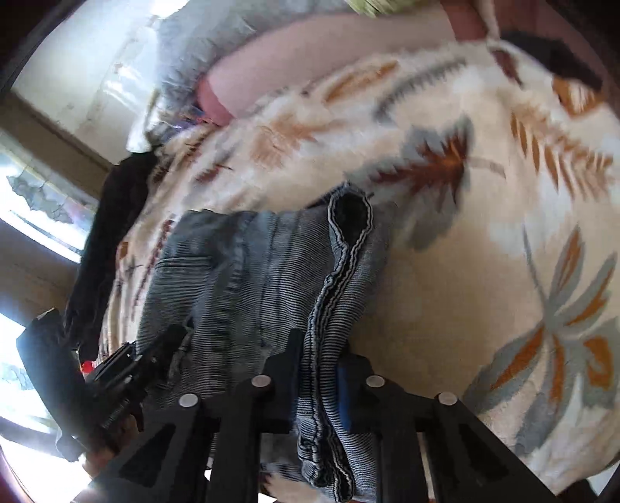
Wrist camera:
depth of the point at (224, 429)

The camera is 5.4cm from the point at (224, 429).

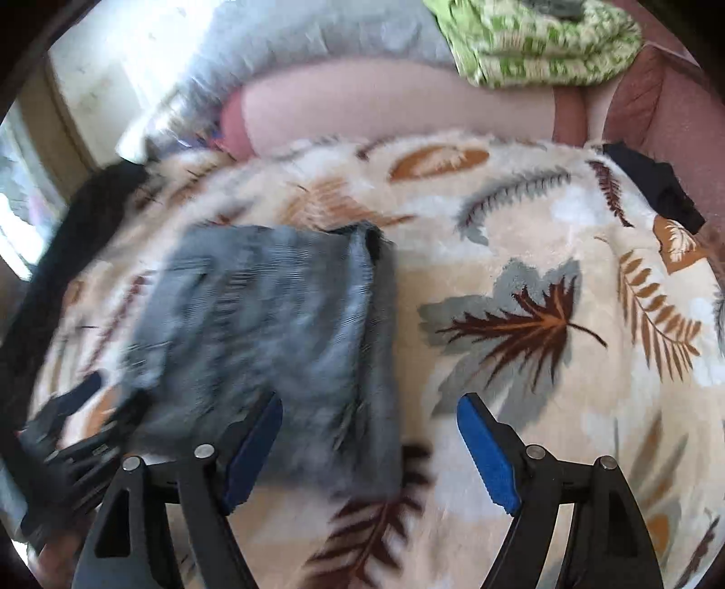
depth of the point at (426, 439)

The camera is 15.6cm from the point at (426, 439).

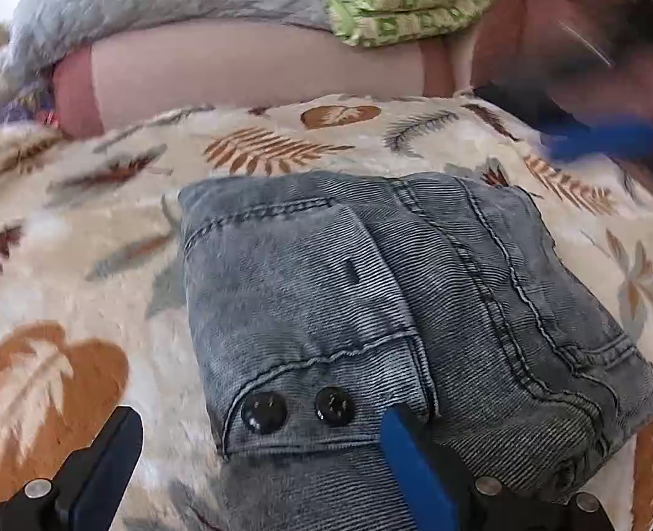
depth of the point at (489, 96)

The camera is 66.1cm from the point at (489, 96).

